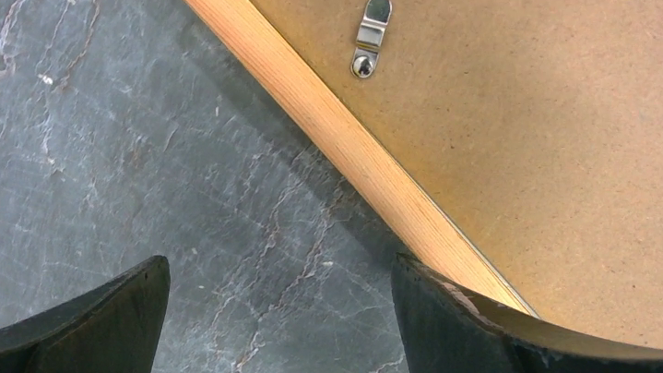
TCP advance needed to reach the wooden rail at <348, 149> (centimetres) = 2.0
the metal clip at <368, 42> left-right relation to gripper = right
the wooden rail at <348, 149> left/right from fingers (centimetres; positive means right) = +2.3
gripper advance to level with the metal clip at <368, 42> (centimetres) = 5.0
